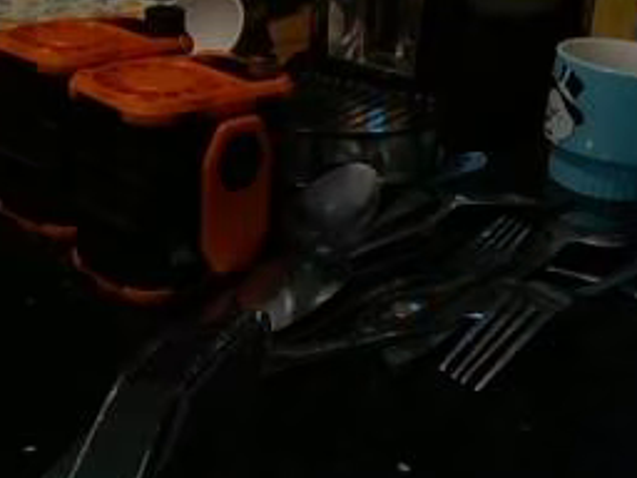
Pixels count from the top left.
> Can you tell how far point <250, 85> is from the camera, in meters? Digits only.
0.428
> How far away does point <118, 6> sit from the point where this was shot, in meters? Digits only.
0.723
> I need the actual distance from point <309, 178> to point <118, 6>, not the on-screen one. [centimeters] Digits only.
28.0
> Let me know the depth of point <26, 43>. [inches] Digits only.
18.2
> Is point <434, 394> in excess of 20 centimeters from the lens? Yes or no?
Yes.
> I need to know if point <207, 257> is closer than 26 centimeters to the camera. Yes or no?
No.
